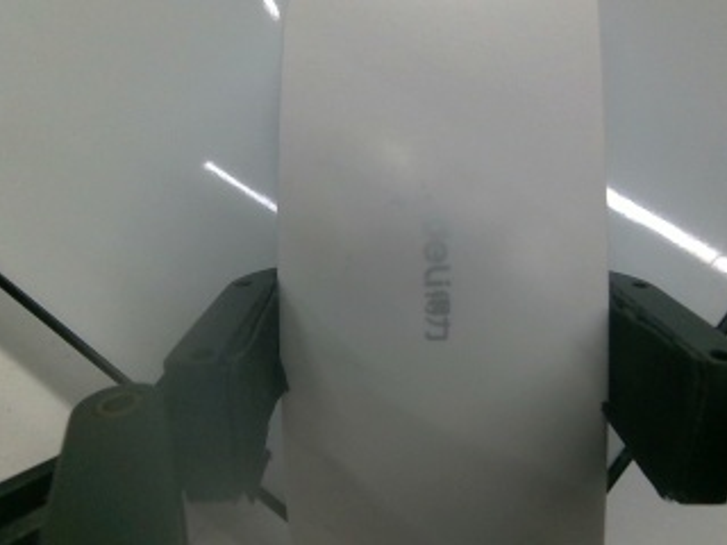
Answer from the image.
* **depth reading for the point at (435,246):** 0.09 metres
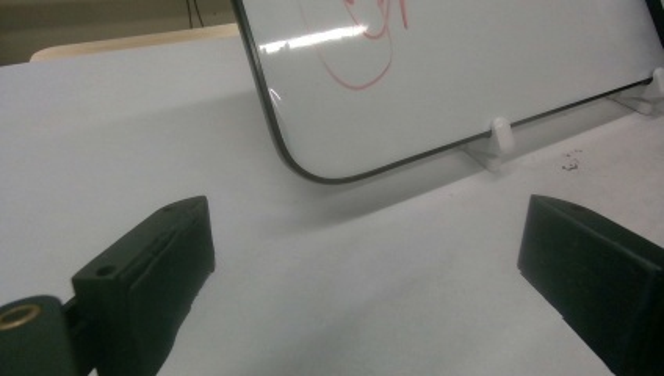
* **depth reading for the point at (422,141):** 0.19 metres
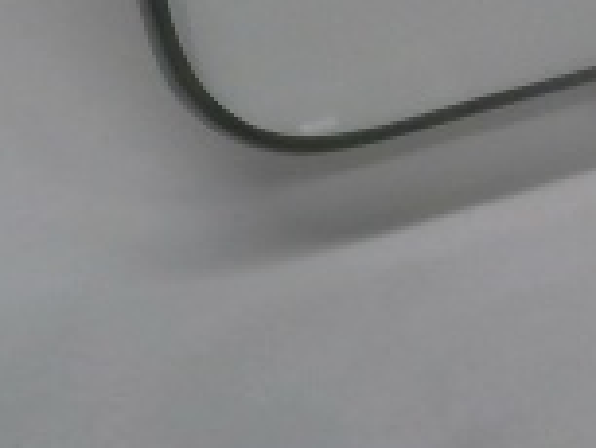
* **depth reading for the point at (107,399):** 0.16 metres
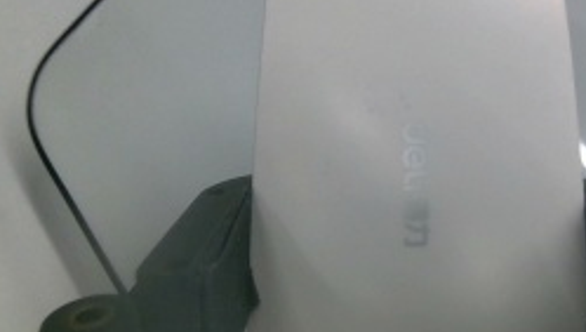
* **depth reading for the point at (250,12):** 0.18 metres
